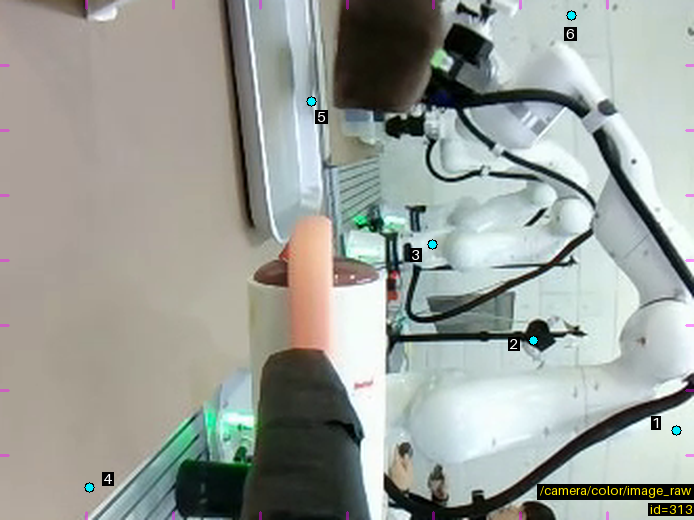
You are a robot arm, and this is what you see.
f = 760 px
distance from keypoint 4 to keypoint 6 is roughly 3.7 m
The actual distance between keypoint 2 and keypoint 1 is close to 1.8 m.
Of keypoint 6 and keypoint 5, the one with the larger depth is keypoint 6.
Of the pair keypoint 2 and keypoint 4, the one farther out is keypoint 2.
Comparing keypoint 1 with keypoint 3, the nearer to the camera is keypoint 3.
